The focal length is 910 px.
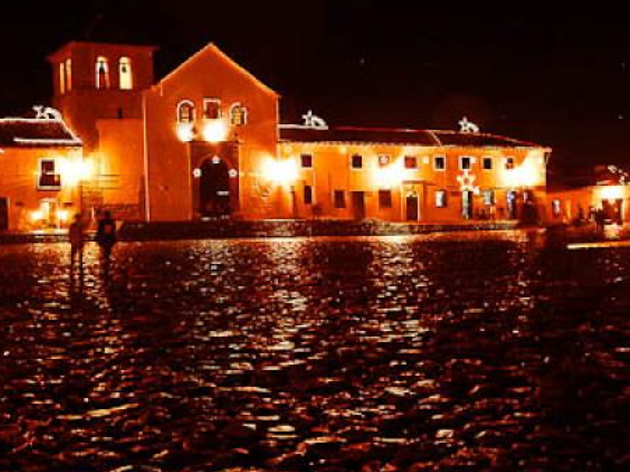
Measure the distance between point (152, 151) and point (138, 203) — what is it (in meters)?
2.93

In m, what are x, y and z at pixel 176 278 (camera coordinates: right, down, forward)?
(-2.47, 0.76, 16.23)

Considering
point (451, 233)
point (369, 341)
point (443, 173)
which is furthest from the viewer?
point (443, 173)

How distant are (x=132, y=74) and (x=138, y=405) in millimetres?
47400

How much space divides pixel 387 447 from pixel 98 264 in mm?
17464

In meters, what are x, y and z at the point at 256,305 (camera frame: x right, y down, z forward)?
(-0.73, 0.86, 11.37)

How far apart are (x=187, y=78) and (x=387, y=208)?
15.5m

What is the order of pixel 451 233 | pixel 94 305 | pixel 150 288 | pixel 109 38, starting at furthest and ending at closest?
pixel 109 38, pixel 451 233, pixel 150 288, pixel 94 305

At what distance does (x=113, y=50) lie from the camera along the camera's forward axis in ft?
165

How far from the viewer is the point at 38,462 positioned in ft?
14.4

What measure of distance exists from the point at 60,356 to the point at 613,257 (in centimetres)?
1477

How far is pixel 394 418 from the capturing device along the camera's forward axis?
516 cm

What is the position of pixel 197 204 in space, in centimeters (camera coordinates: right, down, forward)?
(-652, -174, 5044)

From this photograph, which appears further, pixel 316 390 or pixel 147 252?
pixel 147 252

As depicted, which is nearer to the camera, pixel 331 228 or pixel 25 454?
pixel 25 454

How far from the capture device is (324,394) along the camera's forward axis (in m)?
5.81

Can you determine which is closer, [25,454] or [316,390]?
[25,454]

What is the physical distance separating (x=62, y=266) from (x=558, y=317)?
13.9 meters

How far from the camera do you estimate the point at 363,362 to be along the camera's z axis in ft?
22.8

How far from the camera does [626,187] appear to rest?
7114 centimetres

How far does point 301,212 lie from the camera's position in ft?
177

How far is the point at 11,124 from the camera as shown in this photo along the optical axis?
49477 millimetres

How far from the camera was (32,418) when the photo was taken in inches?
210
